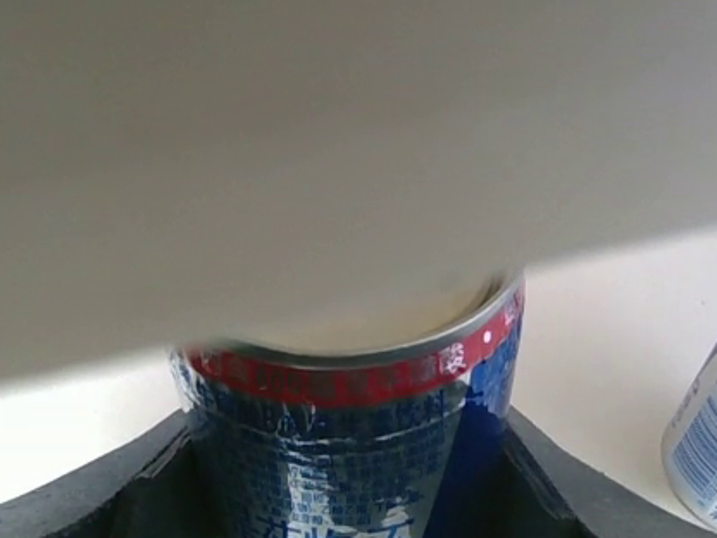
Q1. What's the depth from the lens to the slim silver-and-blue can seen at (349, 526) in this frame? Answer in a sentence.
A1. I'd estimate 9 cm.

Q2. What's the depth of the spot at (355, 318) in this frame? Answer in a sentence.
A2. I'd estimate 8 cm.

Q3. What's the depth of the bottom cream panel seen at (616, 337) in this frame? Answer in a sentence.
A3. I'd estimate 26 cm.

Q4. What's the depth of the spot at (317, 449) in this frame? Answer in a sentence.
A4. I'd estimate 8 cm.

